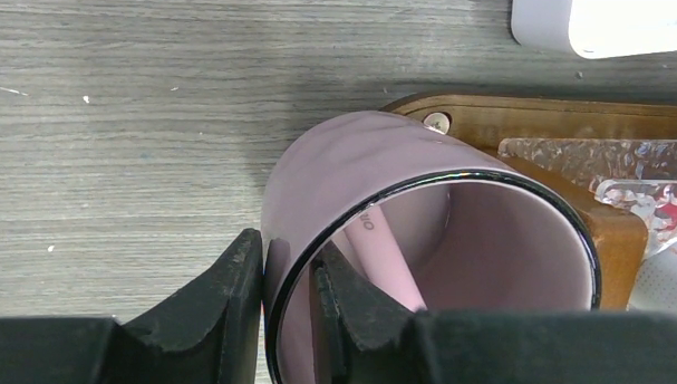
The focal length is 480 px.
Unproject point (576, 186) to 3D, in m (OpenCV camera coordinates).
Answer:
(0.078, -0.002, 0.167)

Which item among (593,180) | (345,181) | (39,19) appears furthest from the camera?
(593,180)

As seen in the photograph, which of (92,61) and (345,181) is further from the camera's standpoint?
(92,61)

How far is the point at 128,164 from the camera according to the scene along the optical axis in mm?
204

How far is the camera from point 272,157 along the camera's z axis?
0.22 metres

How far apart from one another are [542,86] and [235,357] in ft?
0.68

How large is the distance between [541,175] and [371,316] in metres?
0.12

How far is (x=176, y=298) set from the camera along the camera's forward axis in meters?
0.09

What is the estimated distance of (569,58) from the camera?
0.768ft

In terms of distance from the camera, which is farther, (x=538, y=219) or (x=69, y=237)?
(x=69, y=237)

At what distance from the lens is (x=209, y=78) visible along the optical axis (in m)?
0.20

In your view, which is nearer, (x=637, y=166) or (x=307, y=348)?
(x=307, y=348)

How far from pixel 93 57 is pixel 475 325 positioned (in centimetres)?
19.6

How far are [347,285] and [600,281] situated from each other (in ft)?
0.25

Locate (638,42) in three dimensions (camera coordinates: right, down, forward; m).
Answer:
(0.113, -0.056, 0.191)

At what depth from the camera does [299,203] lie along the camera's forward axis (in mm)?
131

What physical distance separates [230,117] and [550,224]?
133 mm

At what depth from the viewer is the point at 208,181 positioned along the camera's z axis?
0.22 m

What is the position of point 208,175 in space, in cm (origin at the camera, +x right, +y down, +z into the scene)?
(-6.0, -0.7, 21.4)

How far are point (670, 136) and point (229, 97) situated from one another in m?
0.19

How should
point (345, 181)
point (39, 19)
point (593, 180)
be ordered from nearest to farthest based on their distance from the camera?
point (345, 181) < point (39, 19) < point (593, 180)

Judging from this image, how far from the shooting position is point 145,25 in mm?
186

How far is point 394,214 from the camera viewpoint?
19.1 centimetres
